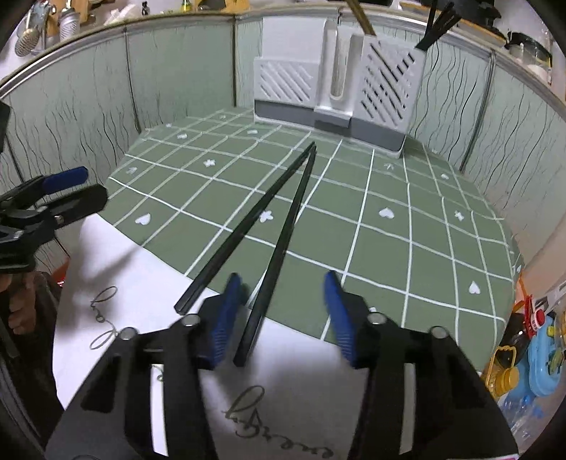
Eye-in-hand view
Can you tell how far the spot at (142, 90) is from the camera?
~500 mm

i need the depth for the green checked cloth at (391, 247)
~160 mm

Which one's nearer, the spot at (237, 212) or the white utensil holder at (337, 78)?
the spot at (237, 212)

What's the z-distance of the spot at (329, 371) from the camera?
~100 mm

